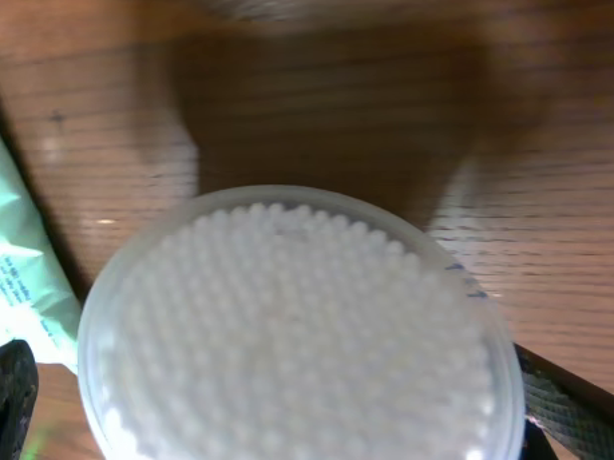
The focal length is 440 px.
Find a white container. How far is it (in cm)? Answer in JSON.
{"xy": [193, 399], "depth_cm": 7.7}
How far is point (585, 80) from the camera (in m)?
0.085
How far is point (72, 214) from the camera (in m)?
0.140
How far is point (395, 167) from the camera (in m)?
0.105
